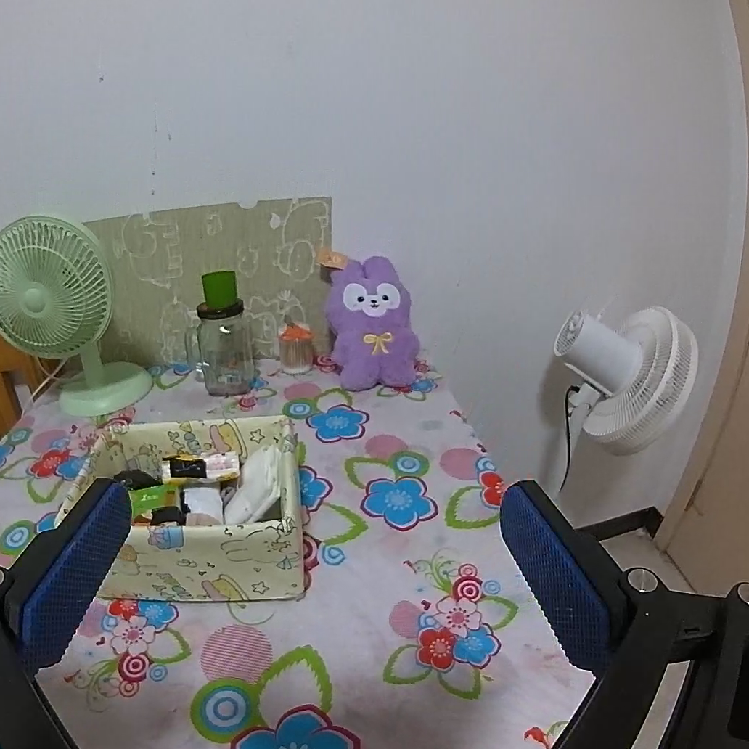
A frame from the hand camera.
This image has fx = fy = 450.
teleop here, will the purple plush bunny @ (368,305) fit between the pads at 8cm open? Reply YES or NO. NO
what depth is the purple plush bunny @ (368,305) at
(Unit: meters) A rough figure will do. 0.69
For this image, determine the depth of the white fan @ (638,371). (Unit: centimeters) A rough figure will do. 63
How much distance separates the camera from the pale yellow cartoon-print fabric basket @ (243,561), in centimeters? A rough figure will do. 31
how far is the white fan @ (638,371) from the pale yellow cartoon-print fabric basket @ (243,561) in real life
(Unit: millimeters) 707
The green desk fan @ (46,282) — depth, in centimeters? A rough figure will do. 51
